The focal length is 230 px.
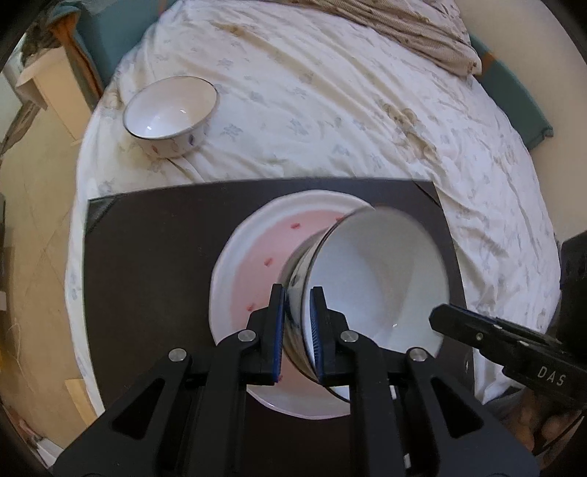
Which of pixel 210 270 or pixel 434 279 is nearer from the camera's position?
pixel 434 279

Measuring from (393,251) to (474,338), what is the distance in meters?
0.083

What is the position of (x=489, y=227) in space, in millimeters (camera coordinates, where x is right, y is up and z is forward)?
(337, 15, 283)

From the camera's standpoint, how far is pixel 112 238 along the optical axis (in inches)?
7.18

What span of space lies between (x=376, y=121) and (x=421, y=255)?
27.8 cm

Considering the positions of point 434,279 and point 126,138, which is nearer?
point 434,279

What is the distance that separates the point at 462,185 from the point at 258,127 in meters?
0.350

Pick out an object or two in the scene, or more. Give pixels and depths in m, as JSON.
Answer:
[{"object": "pink strawberry plate", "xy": [250, 257], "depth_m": 0.180}, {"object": "white bowl", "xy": [378, 279], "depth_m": 0.142}, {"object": "pale quilt", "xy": [330, 110], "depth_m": 0.304}, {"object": "dark mat", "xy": [147, 275], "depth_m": 0.184}]

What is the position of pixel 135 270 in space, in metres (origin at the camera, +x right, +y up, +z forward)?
(-0.158, -0.034, 0.182)

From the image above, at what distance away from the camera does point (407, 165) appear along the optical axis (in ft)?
1.012

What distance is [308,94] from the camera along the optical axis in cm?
30.5

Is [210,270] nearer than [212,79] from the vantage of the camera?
Yes

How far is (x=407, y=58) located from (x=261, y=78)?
0.510m

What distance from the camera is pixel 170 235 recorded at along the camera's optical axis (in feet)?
0.659

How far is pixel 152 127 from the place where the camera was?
8.84 inches

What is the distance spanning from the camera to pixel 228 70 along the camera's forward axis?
0.285 meters

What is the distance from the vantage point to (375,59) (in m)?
0.382

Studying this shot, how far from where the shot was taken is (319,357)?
0.227ft
